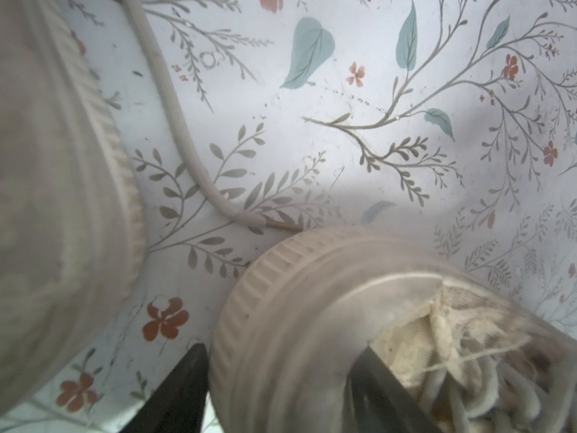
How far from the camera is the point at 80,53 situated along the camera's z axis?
0.074 metres

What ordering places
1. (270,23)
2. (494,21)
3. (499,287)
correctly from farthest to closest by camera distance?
(499,287) → (494,21) → (270,23)

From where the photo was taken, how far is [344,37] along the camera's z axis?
0.108 meters

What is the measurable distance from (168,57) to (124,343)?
9.4 centimetres

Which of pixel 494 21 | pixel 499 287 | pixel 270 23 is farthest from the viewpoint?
pixel 499 287

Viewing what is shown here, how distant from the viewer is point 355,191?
11.7cm

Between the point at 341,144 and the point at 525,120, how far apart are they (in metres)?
0.142

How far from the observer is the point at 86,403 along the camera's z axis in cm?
8.2

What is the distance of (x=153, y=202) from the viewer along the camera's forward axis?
0.281 feet

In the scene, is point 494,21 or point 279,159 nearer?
point 279,159

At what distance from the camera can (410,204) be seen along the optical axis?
5.16 inches

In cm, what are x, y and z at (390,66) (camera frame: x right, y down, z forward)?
(4.9, -6.8, 11.9)

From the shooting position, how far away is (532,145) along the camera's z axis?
167 mm

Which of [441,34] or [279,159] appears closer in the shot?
[279,159]

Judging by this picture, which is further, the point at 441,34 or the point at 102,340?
the point at 441,34

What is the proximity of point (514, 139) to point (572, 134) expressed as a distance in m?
0.068

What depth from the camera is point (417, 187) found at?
13.2cm

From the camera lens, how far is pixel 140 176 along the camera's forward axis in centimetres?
8.4

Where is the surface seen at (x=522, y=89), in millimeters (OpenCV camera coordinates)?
(149, -75, 158)

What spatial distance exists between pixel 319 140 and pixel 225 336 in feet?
0.264

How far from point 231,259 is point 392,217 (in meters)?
0.083

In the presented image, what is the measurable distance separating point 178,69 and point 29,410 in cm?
11.5

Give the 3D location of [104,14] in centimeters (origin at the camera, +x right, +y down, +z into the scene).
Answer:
(-5.8, -6.0, 7.6)
